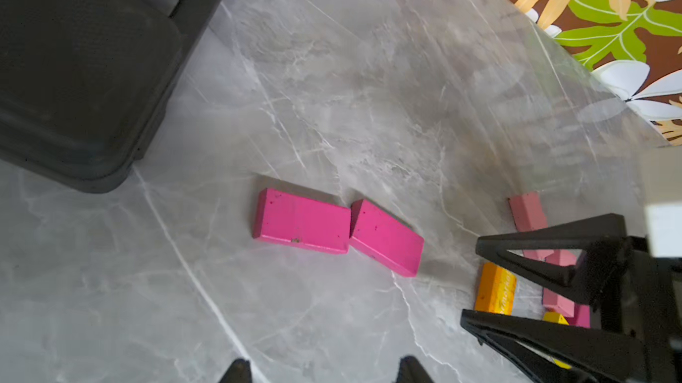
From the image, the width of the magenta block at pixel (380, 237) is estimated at 3.2 cm.
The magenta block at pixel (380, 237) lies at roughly 23.1 cm from the camera.
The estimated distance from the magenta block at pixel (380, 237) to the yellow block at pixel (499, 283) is 12.7 cm.
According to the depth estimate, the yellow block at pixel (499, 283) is 28.1 cm from the camera.
